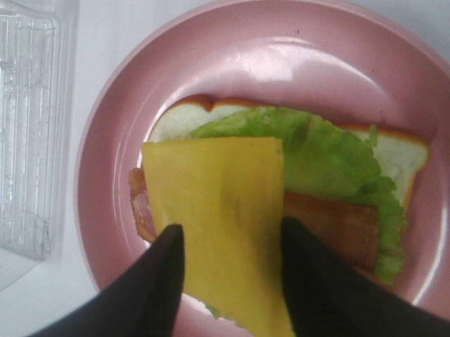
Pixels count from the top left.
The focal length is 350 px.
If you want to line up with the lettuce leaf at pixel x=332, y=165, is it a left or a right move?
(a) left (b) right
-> b
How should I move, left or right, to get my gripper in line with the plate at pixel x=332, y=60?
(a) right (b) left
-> a
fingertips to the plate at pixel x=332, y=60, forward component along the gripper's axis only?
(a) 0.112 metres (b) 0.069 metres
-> b
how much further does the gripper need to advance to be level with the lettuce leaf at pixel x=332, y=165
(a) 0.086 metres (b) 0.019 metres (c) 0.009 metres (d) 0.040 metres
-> d
